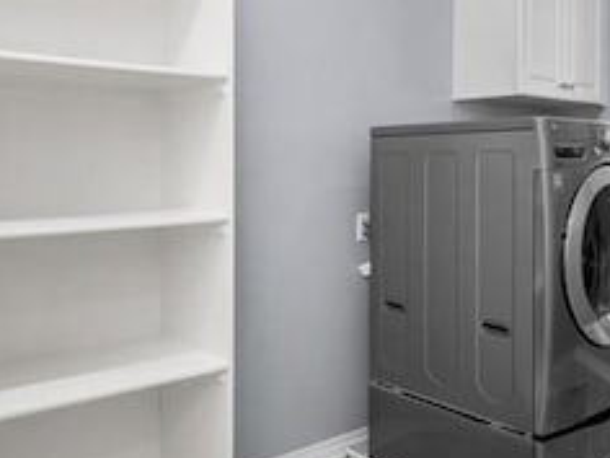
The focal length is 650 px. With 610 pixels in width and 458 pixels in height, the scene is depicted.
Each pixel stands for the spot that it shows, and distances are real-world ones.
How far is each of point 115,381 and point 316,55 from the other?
1393 mm

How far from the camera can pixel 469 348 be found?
2.21m

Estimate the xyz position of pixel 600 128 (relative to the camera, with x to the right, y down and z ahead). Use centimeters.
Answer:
(92, -33, 216)

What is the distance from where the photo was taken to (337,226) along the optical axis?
258 cm

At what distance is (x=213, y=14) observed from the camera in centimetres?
176

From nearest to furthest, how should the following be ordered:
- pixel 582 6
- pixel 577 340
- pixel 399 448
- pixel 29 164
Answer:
1. pixel 29 164
2. pixel 577 340
3. pixel 399 448
4. pixel 582 6

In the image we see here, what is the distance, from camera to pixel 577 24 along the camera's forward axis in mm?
3049

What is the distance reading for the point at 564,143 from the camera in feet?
6.61

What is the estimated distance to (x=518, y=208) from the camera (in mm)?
2025

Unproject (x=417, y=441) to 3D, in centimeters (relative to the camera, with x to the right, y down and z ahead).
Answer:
(37, 73, 241)

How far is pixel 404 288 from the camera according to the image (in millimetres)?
2428

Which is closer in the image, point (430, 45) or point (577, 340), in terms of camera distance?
point (577, 340)

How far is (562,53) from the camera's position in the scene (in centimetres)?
297

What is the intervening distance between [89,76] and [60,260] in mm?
543

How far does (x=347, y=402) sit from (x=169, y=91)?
1.43m

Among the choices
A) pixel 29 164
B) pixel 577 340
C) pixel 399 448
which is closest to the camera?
pixel 29 164

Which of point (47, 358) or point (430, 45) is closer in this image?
point (47, 358)

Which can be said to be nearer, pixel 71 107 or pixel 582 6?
pixel 71 107

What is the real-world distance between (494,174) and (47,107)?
136cm

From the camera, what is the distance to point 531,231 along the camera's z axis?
6.55 ft

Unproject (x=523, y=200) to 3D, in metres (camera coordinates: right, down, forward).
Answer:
(0.63, -0.09, 2.01)

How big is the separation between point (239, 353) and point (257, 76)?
972mm

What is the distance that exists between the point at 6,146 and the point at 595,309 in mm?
1856
